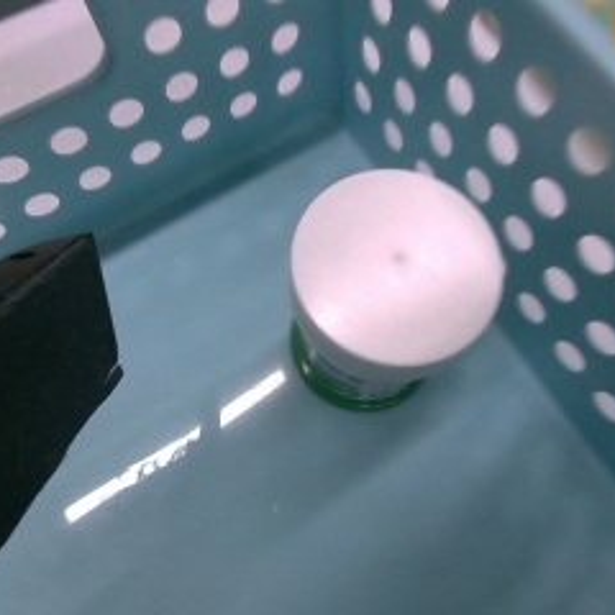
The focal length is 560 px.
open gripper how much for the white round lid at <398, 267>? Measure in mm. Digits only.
39

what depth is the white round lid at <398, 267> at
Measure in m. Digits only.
0.102

